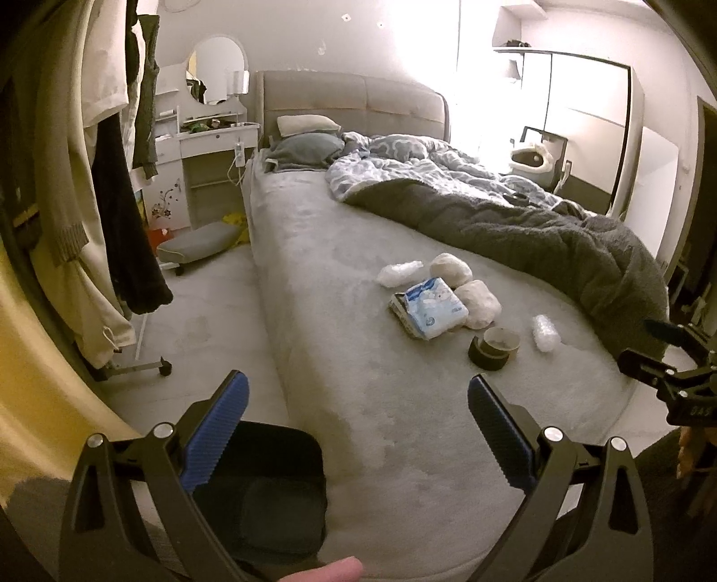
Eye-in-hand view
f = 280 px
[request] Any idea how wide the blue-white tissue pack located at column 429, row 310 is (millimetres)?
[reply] about 72 millimetres
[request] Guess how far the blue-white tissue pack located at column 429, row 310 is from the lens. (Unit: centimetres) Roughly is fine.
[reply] about 30 centimetres
